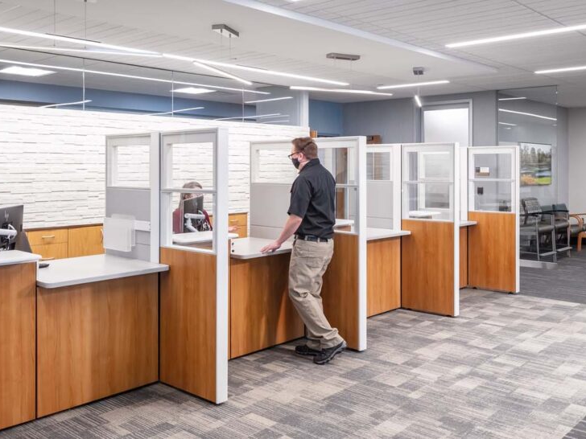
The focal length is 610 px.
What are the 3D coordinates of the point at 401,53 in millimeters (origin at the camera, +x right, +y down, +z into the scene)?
(1037, -1592, 5824)

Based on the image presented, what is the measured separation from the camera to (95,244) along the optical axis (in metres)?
5.93

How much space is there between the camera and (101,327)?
3183 millimetres

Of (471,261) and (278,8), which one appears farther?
(471,261)

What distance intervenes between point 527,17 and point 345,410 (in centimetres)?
319

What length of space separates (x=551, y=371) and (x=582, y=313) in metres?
1.73

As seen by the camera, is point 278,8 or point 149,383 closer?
point 149,383

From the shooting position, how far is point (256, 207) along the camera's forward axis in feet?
14.6

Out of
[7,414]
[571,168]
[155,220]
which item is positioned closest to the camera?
[7,414]

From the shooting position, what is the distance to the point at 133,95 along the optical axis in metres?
6.53

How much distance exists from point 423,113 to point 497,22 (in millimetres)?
4641

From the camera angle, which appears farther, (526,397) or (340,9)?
(340,9)

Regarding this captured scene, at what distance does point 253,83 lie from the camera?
7732mm

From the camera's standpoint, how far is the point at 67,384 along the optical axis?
3.07 m

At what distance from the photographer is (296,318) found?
4270 mm

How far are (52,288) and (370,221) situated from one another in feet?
10.0

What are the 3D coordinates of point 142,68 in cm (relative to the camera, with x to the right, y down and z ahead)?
(-157, -159, 654)

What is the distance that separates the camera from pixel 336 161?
9112 millimetres

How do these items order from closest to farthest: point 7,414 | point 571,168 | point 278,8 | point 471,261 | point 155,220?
point 7,414 → point 155,220 → point 278,8 → point 471,261 → point 571,168

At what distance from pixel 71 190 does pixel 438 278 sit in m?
3.42

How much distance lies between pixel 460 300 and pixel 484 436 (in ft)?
9.76

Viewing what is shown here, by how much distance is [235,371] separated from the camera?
364cm

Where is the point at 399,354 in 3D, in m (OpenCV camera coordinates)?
(0.69, 0.87, 3.92)
